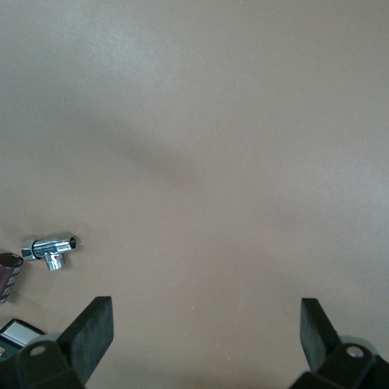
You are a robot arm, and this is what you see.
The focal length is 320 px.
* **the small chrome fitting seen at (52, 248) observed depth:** 374 mm
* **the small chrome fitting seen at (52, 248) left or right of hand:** Left
